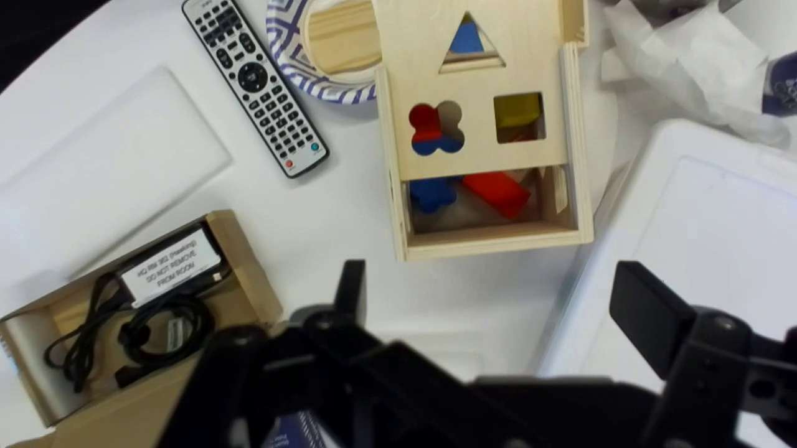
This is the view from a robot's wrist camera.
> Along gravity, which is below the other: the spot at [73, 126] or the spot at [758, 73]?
It's the spot at [73, 126].
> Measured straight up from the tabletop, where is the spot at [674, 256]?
It's 11.0 centimetres up.
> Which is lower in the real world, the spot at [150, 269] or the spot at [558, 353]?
The spot at [150, 269] is lower.
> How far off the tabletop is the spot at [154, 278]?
Its height is 3.0 centimetres.
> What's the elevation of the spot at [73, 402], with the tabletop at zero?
It's 1.8 centimetres up.
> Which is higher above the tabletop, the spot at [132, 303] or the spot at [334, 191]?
The spot at [132, 303] is higher.
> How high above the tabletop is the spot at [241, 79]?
It's 2.0 centimetres up.
